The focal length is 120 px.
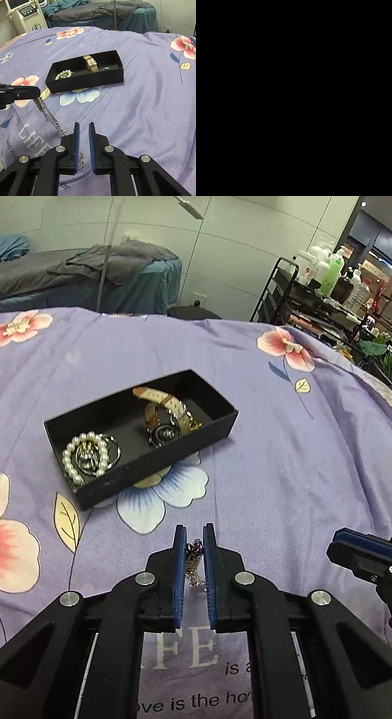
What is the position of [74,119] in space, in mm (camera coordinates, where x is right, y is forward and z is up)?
(-48, 236, -44)

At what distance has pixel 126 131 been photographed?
194mm

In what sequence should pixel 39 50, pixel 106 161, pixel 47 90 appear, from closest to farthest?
pixel 106 161 → pixel 47 90 → pixel 39 50

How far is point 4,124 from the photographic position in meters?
0.24

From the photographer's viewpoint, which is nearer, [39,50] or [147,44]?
[147,44]

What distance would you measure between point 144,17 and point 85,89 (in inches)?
37.27

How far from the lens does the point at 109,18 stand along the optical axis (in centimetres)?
84.7

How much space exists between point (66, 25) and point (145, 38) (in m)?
1.28

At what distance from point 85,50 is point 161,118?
13.99 inches

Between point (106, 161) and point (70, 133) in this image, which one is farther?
point (70, 133)

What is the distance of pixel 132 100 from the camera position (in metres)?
0.24

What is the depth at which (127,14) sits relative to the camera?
0.76 m

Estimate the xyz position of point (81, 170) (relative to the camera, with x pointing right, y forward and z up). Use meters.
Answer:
(-0.022, 0.162, -0.115)

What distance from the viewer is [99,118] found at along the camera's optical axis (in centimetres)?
22.6

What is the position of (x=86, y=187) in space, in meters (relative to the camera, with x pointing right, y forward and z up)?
(-0.012, 0.142, -0.135)

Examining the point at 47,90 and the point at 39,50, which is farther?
the point at 39,50

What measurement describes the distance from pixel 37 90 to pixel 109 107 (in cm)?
14.4

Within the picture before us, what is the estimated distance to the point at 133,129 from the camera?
0.636 feet

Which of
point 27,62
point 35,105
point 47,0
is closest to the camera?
point 35,105

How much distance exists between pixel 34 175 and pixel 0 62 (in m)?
0.77

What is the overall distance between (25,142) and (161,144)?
0.26 metres

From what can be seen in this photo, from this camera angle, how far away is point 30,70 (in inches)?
15.62

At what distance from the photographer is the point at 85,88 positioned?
0.29 metres
